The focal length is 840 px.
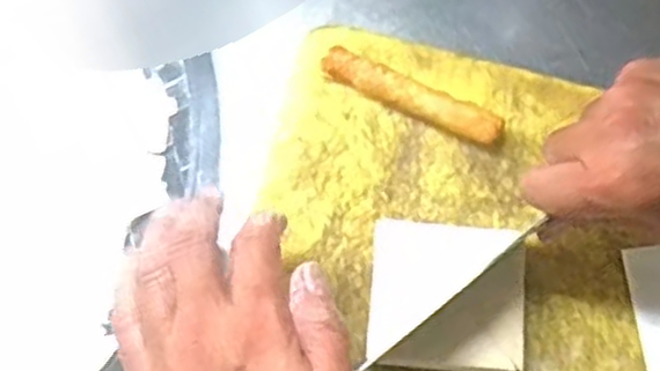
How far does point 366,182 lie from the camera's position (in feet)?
1.524

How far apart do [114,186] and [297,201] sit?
102mm

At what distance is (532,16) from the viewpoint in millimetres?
524

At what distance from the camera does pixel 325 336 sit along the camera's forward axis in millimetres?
361

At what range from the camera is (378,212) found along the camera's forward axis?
45.9cm

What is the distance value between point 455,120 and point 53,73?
234 millimetres

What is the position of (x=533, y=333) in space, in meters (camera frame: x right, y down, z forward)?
(0.107, 0.078, 0.438)

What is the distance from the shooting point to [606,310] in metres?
0.442

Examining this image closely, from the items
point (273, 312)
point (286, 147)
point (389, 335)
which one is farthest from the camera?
point (286, 147)

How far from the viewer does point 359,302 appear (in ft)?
1.444

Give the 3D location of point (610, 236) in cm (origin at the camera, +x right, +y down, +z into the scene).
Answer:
(15.2, 2.8, 45.1)

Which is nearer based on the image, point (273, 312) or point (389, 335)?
point (273, 312)

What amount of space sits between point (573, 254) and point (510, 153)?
66 mm

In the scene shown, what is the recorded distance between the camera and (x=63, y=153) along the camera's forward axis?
481mm

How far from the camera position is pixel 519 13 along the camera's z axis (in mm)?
525

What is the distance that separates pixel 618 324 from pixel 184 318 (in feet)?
0.749

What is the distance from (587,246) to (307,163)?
15.9cm

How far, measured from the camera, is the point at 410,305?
1.403 feet

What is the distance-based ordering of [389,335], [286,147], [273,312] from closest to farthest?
[273,312]
[389,335]
[286,147]

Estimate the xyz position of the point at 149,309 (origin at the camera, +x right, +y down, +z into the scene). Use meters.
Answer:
(-0.080, 0.055, 0.377)

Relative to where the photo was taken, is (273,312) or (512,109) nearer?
(273,312)

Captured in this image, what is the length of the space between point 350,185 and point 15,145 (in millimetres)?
190
